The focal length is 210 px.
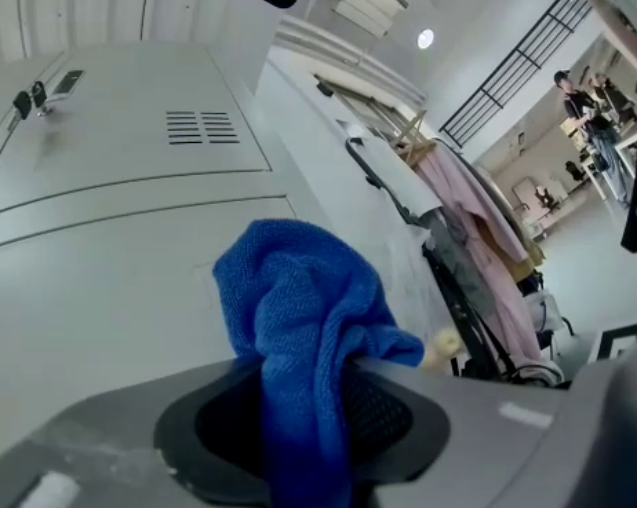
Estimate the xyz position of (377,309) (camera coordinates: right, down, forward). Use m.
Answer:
(0.030, 0.028, 0.104)

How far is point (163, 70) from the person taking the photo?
0.158 meters

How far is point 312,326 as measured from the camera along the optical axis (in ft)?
0.283

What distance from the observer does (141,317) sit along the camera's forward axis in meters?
0.076

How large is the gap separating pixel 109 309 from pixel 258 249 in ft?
0.263

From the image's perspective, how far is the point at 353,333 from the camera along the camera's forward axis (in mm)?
95

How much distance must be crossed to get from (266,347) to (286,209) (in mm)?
100

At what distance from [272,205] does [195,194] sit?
2.17 inches

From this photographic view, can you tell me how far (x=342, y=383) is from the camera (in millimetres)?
88

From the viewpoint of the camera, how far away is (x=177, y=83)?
0.159 metres

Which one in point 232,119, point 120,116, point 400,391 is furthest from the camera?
point 232,119

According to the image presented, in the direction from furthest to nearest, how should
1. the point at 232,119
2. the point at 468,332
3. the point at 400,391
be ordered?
the point at 468,332 → the point at 232,119 → the point at 400,391

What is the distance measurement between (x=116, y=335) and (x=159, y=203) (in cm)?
8.0

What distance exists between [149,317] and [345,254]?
0.100 meters

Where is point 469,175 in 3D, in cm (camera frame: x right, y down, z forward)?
(50.7, -25.3, 60.0)

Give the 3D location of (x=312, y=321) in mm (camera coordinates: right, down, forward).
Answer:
(-2, 29, 87)

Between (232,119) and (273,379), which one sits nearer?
(273,379)

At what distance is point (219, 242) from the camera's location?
11.4 centimetres

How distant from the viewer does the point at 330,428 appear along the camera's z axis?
3.10 inches

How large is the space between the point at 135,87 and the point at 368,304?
28.9 centimetres

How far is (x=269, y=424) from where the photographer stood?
80mm

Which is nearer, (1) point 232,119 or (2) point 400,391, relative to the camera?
(2) point 400,391

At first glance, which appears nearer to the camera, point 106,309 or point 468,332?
point 106,309
